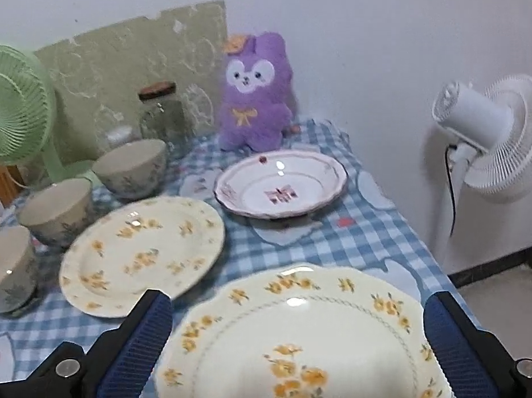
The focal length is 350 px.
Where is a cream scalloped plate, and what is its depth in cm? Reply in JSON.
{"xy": [162, 244], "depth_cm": 40.9}
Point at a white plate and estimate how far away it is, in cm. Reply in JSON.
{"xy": [276, 185], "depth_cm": 50.4}
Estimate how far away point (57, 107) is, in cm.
60.6
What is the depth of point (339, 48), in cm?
67.7
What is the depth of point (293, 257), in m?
0.376
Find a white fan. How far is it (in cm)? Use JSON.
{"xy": [507, 131], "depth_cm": 60.4}
